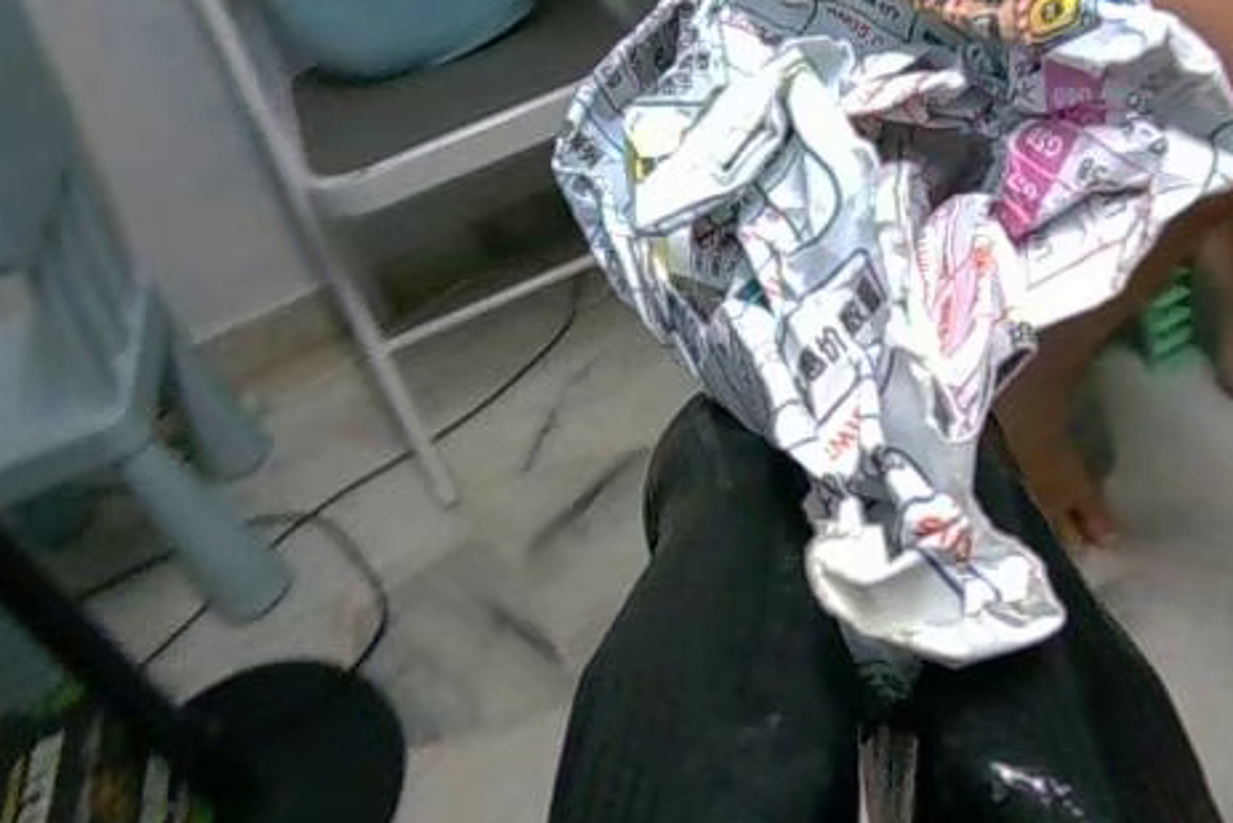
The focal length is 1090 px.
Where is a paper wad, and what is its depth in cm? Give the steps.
Location: (898, 139)
Endpoints: (725, 403), (1224, 76)
Apparent span = sqrt((1224 - 725)^2 + (403 - 76)^2) = 597 px
True span: about 4.7 cm
Distance = focal length * true span / apparent span = 1090 * 4.7 / 597 = 8.6 cm
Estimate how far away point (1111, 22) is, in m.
0.083
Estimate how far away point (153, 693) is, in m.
0.843
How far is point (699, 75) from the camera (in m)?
0.086
